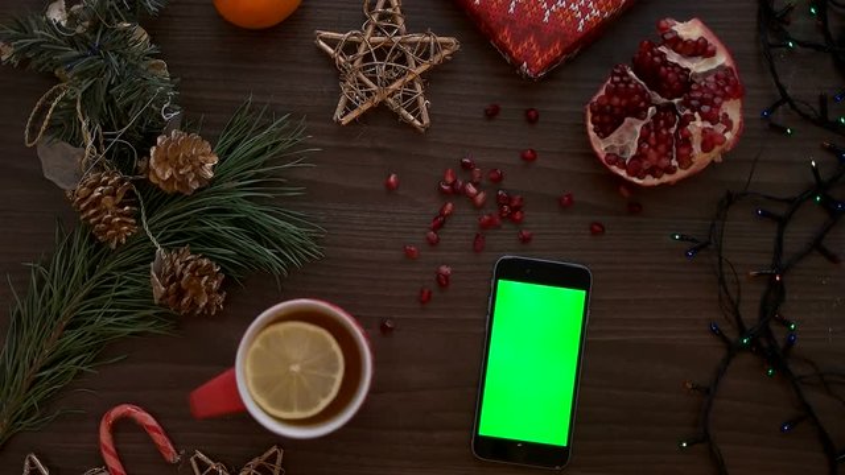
Q: How far into the scene is the pine cone at x=106, y=206, counting from the camera, in cm? Roughly is fine. Say it as you would aloud.
A: ninety centimetres
Q: How much distance separates the camera from the lemon slice at x=293, y=370, in cm? Roughly is fine. Say it as you would aloud.
A: eighty-six centimetres
Q: Tell me the distance from the viewpoint to the red mug at x=326, y=418. Measure in cm. Roughly is fine. Say it as you would aloud.
A: eighty-seven centimetres
Q: Guess how far the halved pomegranate at x=668, y=107 is from the lens. Measure in cm. Roughly is fine. Say it as you would aloud.
A: ninety-one centimetres
Q: I'd like the distance from the camera to the smartphone at x=531, y=362. Measure in cm. Roughly is fine. Say it as you would aloud.
A: ninety-three centimetres
